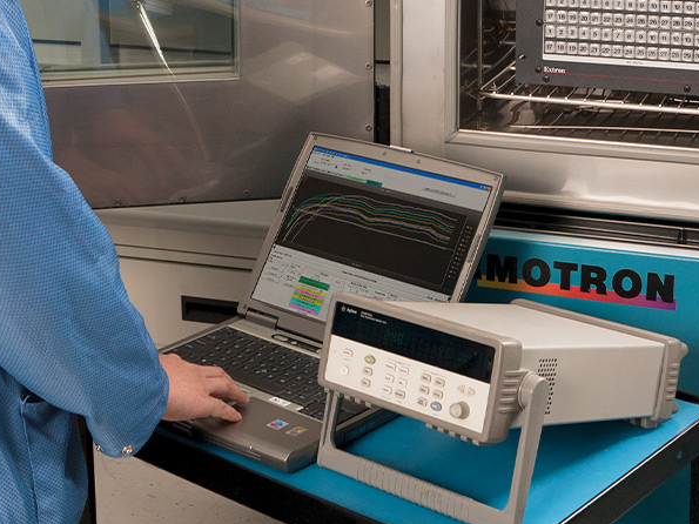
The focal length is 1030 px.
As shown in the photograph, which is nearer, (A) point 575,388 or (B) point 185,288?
(A) point 575,388

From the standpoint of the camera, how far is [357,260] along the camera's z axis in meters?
1.55

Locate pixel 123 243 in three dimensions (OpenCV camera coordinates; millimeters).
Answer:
(-454, -37, 2077)

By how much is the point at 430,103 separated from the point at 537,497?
0.71 meters

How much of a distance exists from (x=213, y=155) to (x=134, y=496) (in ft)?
4.14

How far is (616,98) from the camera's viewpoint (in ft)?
5.72

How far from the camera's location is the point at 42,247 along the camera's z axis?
1.02 meters

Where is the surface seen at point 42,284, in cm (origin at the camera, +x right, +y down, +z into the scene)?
(-30, 2, 102)

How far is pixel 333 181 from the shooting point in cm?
160

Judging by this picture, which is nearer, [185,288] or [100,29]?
[100,29]

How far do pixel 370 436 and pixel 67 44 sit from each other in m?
0.85

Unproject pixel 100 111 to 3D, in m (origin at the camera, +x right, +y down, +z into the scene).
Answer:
(-0.40, -0.24, 1.66)

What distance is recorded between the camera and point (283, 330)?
5.14 ft

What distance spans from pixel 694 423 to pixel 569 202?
1.32 ft

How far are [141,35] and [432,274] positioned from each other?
2.13 ft

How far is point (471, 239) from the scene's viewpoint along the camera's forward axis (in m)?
1.47

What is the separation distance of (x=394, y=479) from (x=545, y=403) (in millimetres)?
206

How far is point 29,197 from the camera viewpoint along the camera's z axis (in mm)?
1006

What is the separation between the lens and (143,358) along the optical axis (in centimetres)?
114

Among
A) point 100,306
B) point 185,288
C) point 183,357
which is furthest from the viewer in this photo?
point 185,288

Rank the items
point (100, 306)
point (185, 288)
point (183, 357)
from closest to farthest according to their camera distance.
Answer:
point (100, 306)
point (183, 357)
point (185, 288)

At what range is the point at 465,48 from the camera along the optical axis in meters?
1.66

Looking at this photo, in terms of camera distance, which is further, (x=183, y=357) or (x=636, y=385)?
(x=183, y=357)
